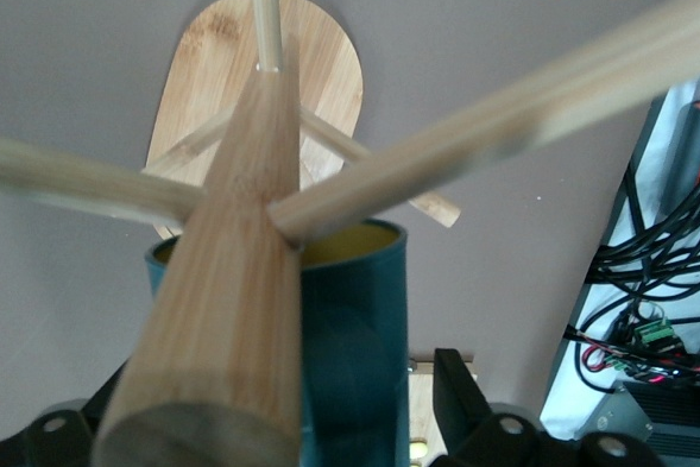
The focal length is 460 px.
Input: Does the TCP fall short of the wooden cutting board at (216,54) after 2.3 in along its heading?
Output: yes
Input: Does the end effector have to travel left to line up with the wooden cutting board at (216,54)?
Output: yes
